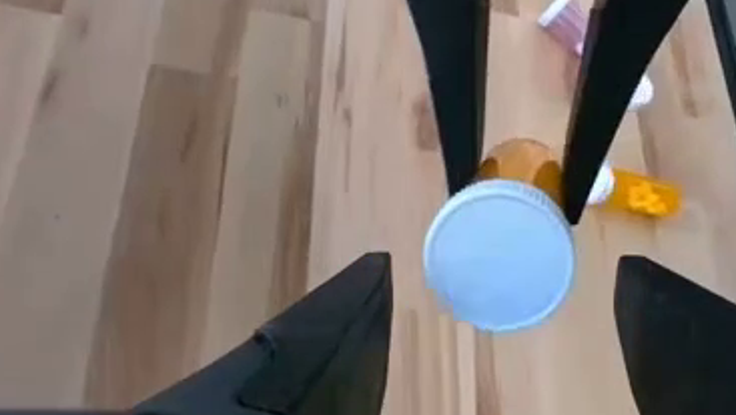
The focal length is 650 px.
From the lens, pixel (x=720, y=11) is about 51 centimeters away.
A straight line from pixel (x=500, y=53) to pixel (x=678, y=241) would be 17 centimeters long.
The straight-line distance between pixel (x=460, y=397) and pixel (x=720, y=11) is 40 centimeters.
